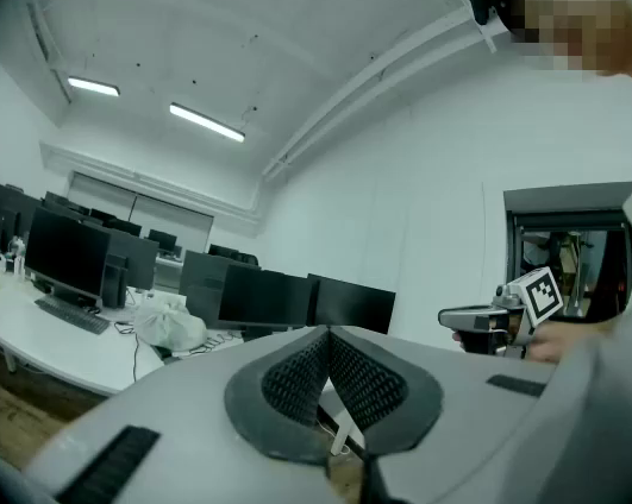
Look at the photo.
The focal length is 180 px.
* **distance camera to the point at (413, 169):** 108 cm.
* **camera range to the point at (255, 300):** 99 cm.
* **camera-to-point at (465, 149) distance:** 77 cm.
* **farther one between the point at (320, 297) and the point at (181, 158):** The point at (181, 158).
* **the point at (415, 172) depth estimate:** 106 cm.
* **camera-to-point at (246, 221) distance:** 387 cm.
